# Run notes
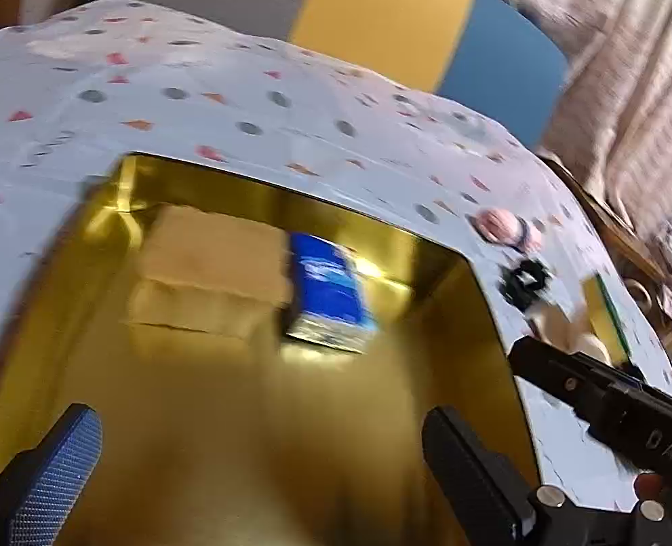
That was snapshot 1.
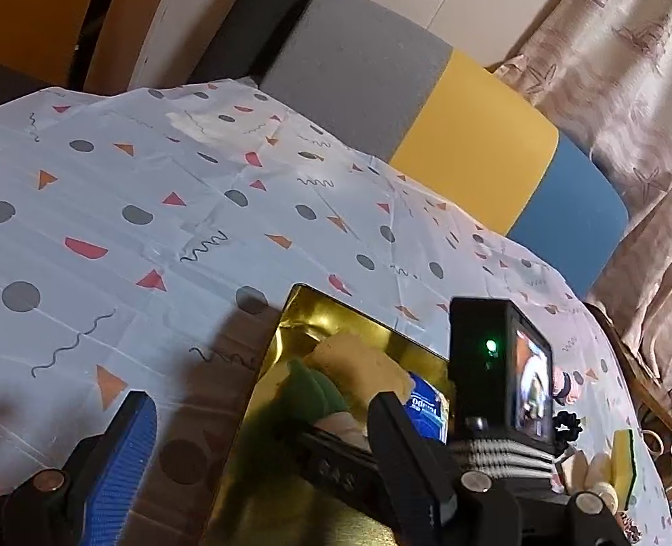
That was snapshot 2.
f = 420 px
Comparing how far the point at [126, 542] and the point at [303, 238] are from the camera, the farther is the point at [303, 238].
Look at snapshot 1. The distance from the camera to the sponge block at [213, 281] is 20.5 cm.
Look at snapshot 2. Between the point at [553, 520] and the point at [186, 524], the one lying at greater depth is the point at [186, 524].
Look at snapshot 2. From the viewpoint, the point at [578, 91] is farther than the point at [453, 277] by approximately 35.1 cm.
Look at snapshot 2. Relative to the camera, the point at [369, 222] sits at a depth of 61.3 cm.
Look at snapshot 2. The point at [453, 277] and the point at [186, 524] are 57.3 cm apart.
